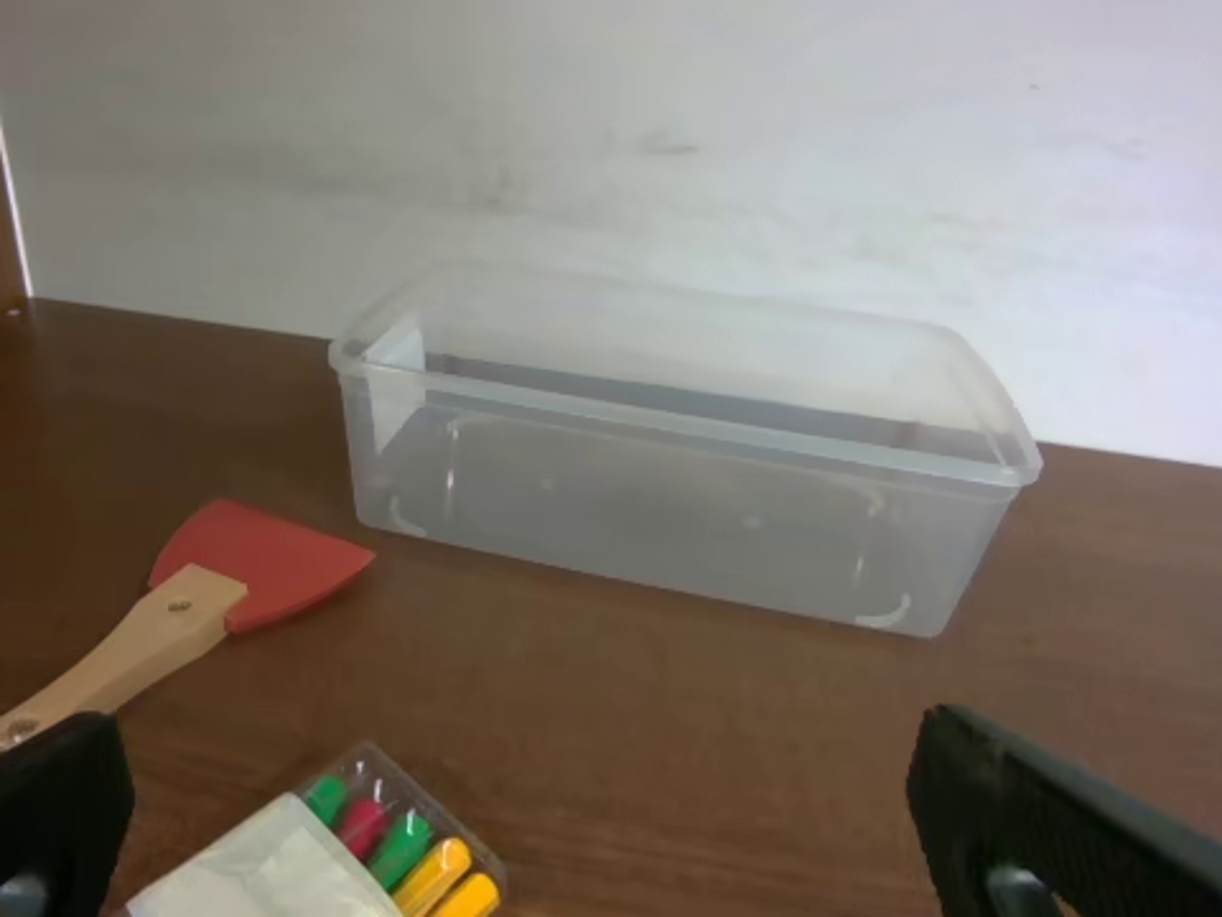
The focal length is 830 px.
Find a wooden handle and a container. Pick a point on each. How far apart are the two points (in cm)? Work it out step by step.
Wooden handle: pixel (171, 627), depth ≈ 34.0 cm
Container: pixel (765, 454), depth ≈ 34.5 cm
Offset in the image plane ≈ 25.6 cm
Depth offset = 34.5 - 34.0 = 0.5 cm
Straight-line distance = √(offset in the image plane² + depth offset²) = √(25.6² + 0.5²) = 25.6 cm
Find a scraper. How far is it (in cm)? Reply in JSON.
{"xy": [250, 569], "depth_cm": 38.0}
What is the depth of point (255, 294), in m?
0.672
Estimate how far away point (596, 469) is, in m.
0.374
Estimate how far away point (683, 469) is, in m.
0.362
